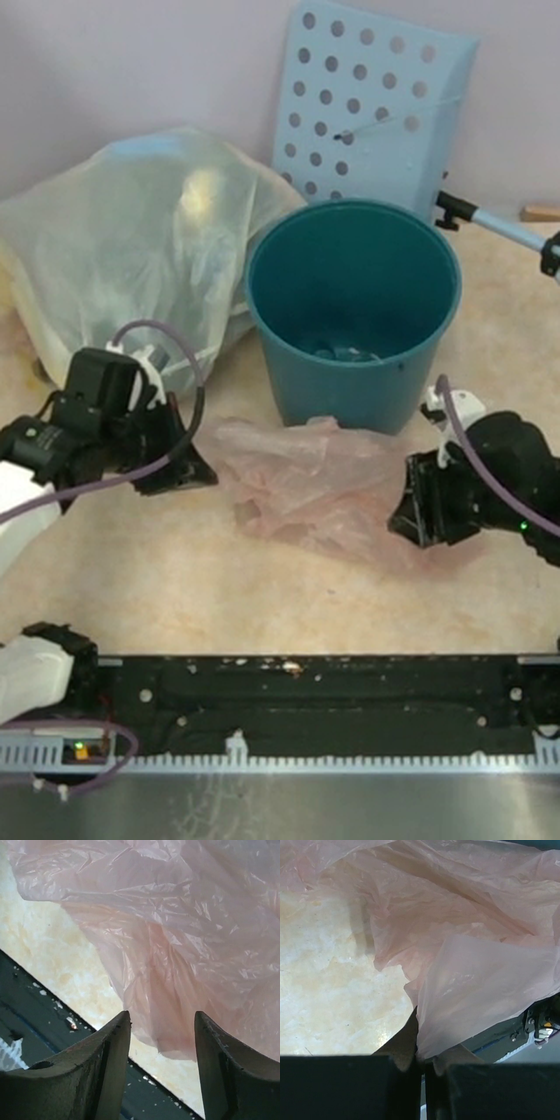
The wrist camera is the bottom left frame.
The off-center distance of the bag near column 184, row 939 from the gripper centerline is 0.6 inches to the right.
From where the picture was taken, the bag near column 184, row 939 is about 6.9 inches away.
